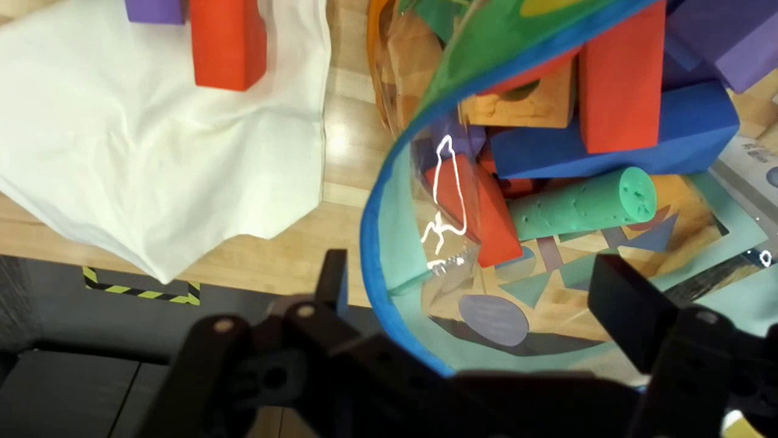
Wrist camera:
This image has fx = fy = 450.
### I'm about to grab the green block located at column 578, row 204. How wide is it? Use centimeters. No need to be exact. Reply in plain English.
The green block located at column 578, row 204 measures 4 centimeters across.

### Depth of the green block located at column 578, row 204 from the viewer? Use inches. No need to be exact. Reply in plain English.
Seen from the camera, the green block located at column 578, row 204 lies at a depth of 13 inches.

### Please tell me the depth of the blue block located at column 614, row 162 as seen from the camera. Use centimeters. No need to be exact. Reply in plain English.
The distance from the camera to the blue block located at column 614, row 162 is 30 centimeters.

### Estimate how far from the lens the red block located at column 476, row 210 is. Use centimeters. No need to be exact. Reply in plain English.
The distance from the camera to the red block located at column 476, row 210 is 35 centimeters.

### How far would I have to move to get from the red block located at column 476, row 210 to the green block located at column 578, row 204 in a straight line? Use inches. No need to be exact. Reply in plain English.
The real-world distance between the red block located at column 476, row 210 and the green block located at column 578, row 204 is approximately 3 inches.

